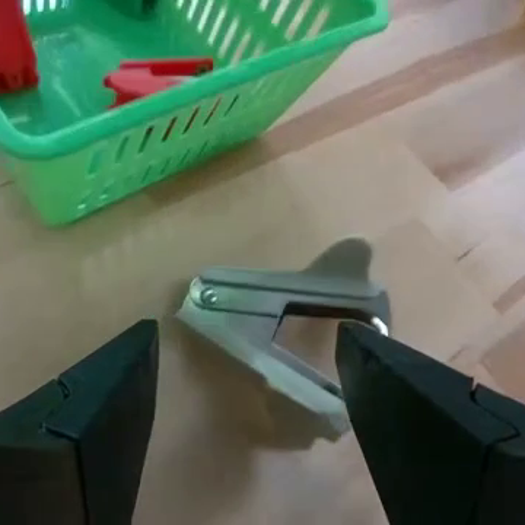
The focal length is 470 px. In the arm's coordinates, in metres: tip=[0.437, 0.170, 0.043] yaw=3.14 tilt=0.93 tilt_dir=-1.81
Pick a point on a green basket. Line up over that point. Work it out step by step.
Green basket: pixel (89, 152)
Where the gripper would land: (209, 386)
Offset right in the image ~ -0.042 m
Offset up in the image ~ 0.032 m
Image right, in the arm's axes = (cos(yaw), sin(yaw)) = (cos(3.14), sin(3.14)) = (-1.000, 0.002)
Image up, in the arm's axes = (-sin(yaw), cos(yaw)) = (-0.002, -1.000)
Move = offset right * image right + offset up * image up = -0.042 * (-1.000, 0.002) + 0.032 * (-0.002, -1.000) = (0.042, -0.032) m
New position = tip + move = (0.437, 0.170) + (0.042, -0.032) = (0.479, 0.138) m
Distance to move = sqrt(0.042**2 + (-0.032)**2) = 0.053 m
Lined up already (within 0.02 m)? 0.053 >= 0.02, so no
